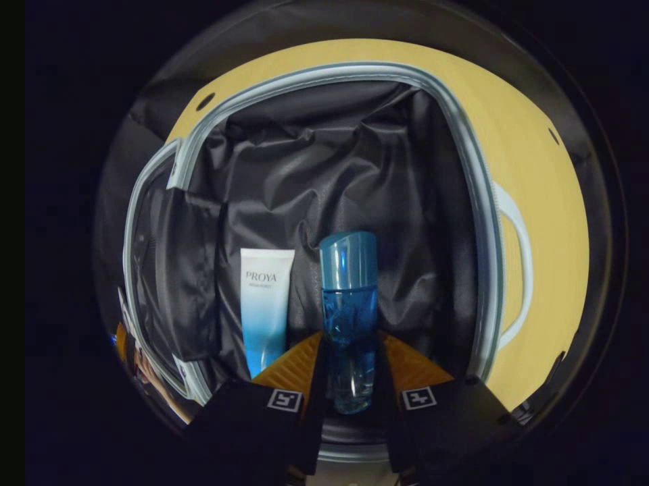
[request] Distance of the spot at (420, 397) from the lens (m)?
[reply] 0.056
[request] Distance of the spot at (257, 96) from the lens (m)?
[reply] 0.158
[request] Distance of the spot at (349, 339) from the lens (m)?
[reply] 0.124
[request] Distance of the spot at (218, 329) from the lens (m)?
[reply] 0.190
